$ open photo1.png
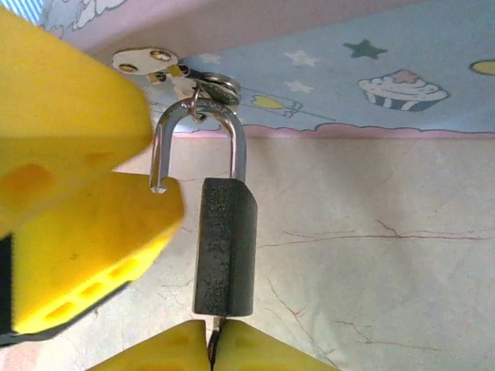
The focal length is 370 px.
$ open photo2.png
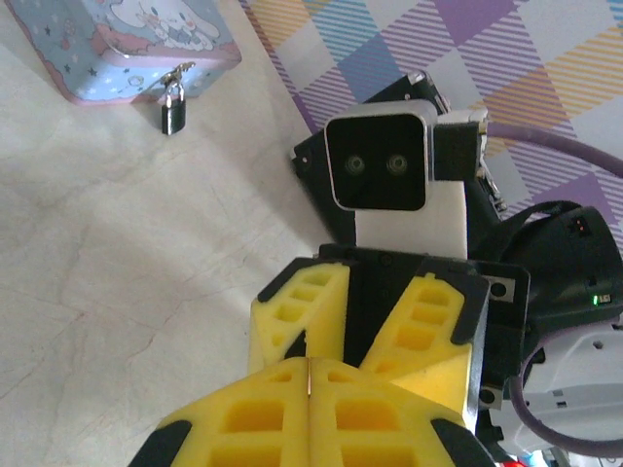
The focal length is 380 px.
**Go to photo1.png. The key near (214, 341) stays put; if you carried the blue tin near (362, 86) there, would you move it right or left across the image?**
Left.

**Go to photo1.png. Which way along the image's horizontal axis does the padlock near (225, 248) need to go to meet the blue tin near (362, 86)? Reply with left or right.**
Right.

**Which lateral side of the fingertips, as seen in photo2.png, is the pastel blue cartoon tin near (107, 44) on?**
Left.

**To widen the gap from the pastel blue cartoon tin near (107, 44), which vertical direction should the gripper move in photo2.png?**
Down.

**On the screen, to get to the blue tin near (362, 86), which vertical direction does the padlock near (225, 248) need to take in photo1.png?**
Up.

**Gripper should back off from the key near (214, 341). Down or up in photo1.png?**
Down.

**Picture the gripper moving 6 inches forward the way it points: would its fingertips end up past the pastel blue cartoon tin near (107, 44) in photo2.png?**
No.

